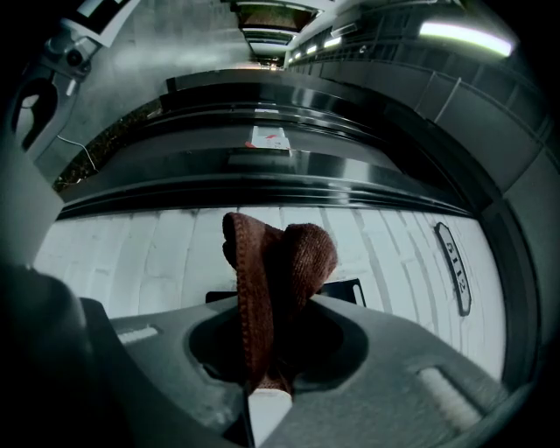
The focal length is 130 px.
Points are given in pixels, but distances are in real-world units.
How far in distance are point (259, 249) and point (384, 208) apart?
268 mm

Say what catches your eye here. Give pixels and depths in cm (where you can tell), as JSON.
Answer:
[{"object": "cloth", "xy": [276, 262], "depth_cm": 8.4}, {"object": "keypad", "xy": [347, 290], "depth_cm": 12.2}, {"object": "small number plate", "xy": [454, 266]}]

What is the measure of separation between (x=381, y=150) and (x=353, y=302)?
1500 mm

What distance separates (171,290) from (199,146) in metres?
0.797

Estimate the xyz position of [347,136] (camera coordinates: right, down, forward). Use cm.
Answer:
(58.0, -75.4, 95.1)

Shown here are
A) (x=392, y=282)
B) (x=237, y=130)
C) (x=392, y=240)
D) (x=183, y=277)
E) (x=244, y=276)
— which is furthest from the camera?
(x=237, y=130)

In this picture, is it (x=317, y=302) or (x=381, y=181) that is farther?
(x=381, y=181)

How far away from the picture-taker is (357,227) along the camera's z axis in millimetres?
195

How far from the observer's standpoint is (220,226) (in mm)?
169

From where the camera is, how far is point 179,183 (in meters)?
0.155

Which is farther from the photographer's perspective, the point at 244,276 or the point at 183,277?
the point at 183,277

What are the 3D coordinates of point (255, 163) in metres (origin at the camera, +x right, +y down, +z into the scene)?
(-0.037, -0.088, 0.182)

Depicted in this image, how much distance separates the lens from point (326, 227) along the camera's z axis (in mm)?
188

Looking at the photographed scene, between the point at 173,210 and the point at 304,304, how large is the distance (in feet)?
0.705

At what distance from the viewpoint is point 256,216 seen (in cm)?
18.3

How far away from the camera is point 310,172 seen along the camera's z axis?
185mm

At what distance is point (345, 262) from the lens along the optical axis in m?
0.163

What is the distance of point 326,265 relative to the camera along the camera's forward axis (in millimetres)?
79
